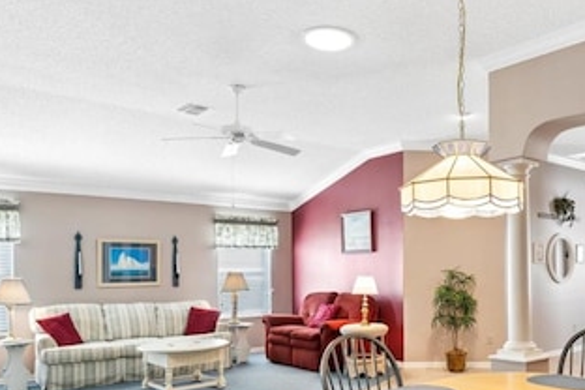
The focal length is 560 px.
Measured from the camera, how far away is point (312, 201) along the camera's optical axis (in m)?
8.66

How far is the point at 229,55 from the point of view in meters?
4.22

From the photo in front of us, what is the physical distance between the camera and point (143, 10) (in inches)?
142

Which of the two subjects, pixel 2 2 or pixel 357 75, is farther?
pixel 357 75

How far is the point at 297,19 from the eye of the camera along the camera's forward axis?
354cm

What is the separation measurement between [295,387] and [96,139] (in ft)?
11.0

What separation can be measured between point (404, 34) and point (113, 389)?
4899mm

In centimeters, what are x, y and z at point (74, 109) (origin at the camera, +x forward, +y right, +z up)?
(597, -198, 75)

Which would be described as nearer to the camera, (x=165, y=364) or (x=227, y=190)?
(x=165, y=364)

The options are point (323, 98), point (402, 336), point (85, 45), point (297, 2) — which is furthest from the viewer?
point (402, 336)

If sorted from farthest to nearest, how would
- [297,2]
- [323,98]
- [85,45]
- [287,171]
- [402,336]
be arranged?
[287,171]
[402,336]
[323,98]
[85,45]
[297,2]

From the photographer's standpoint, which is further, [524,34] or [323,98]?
[323,98]

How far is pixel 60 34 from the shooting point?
407 cm

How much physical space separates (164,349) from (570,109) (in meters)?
4.41

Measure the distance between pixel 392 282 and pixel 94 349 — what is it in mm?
3462

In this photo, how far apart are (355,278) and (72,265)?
11.6 ft

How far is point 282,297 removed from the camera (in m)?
8.93

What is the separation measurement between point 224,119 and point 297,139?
3.39ft

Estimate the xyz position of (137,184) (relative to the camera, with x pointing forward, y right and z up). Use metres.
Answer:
(7.96, -1.94, 0.08)

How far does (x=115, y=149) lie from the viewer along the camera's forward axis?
22.4 feet

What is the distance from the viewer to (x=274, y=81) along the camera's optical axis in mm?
4725

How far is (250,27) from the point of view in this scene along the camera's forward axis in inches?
146

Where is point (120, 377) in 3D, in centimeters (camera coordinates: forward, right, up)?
(673, -193, -213)
